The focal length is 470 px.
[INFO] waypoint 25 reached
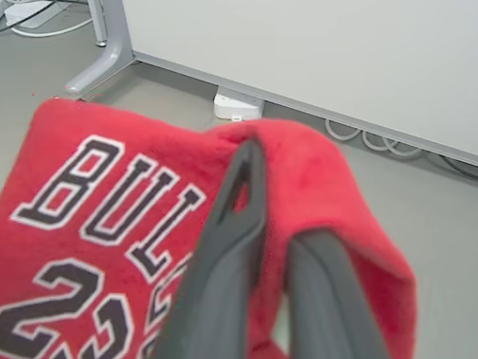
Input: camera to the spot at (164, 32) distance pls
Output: 829 mm
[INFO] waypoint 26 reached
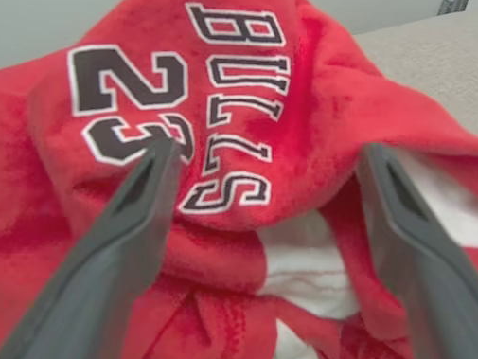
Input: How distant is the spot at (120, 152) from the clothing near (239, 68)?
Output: 39 mm
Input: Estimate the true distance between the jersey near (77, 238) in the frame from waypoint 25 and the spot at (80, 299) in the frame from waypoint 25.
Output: 14 mm
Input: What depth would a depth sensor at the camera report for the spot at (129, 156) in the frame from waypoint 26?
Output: 109 mm
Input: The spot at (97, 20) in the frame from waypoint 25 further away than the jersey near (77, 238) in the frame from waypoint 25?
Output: Yep
